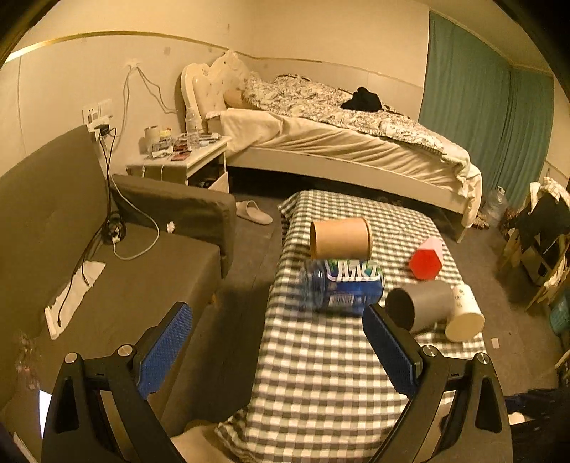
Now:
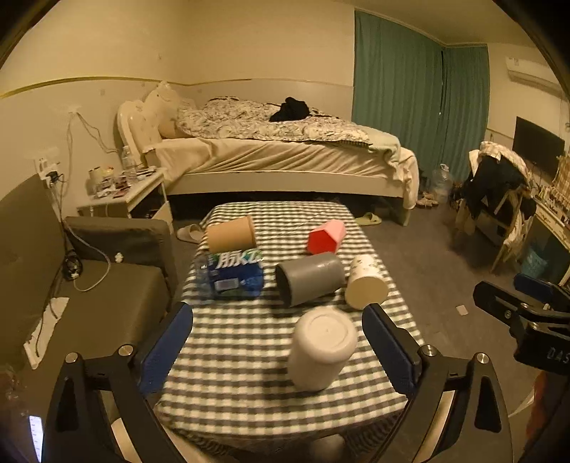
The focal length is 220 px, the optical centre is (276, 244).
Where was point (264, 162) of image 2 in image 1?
[336, 149]
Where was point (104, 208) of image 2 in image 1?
[159, 170]
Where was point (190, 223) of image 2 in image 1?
[249, 198]
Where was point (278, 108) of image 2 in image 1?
[350, 96]
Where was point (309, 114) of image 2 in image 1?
[381, 108]
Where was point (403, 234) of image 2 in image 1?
[455, 251]
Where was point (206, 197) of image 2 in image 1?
[268, 174]
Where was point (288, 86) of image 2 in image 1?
[358, 75]
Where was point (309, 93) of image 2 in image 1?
[380, 86]
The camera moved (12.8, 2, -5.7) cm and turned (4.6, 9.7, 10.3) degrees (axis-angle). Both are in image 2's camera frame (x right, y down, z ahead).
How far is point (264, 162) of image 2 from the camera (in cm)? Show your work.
Same point in image 1: (336, 149)
Lens distortion: too large to triangulate
Depth by eye ≈ 128.6 cm
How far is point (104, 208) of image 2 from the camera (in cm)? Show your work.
Same point in image 1: (159, 170)
Lens distortion: too large to triangulate
Depth by eye ≈ 79.3 cm
